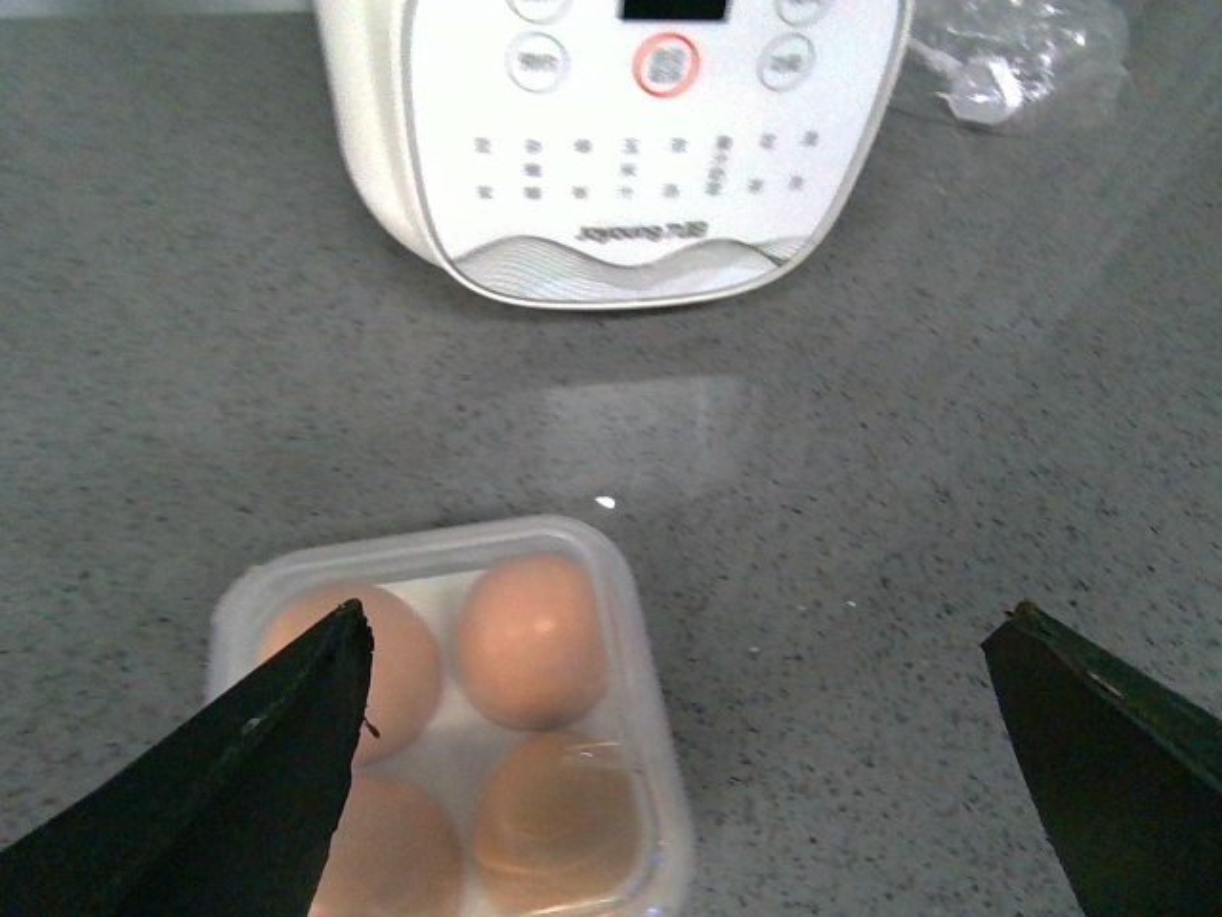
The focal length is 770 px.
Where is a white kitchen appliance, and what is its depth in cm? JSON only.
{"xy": [579, 153], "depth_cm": 23.6}
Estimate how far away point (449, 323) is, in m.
0.31
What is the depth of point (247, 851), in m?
0.07
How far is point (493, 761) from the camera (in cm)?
17.7
